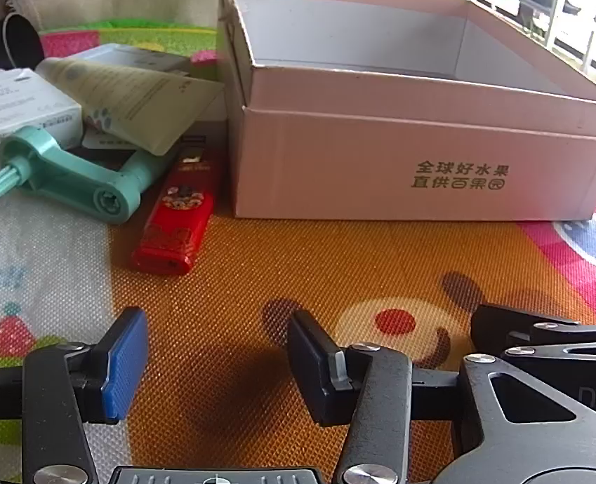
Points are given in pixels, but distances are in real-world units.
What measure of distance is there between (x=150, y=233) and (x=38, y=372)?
0.349 ft

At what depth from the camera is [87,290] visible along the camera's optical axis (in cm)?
17.4

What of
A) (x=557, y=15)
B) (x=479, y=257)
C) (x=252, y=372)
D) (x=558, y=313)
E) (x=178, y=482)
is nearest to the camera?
(x=178, y=482)

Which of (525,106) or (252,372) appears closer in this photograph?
(252,372)

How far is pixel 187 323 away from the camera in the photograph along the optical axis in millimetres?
172

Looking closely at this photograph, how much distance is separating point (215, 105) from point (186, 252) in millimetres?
101

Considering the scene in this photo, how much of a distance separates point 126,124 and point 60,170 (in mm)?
39

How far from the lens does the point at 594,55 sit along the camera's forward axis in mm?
1980

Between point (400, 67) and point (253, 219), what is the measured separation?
236mm

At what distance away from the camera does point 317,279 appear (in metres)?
0.20

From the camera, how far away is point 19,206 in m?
0.20

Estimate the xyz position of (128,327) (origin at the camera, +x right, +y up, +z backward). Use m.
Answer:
(-0.041, -0.021, -0.122)

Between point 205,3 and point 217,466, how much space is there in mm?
411

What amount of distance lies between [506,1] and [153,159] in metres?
2.70

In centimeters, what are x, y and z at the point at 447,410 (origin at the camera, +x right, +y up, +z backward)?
(3.1, -3.4, -9.9)

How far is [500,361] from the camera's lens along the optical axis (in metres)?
0.10

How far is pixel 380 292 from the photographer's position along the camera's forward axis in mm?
198

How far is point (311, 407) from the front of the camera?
0.12 metres

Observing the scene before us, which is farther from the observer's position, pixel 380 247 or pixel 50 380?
pixel 380 247

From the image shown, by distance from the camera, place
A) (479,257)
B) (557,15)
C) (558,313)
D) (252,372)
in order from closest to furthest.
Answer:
(252,372) < (558,313) < (479,257) < (557,15)

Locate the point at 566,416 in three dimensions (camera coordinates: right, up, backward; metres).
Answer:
(0.047, -0.030, -0.078)

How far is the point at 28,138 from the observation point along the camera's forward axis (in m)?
0.19

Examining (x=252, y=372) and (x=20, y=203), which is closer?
(x=252, y=372)
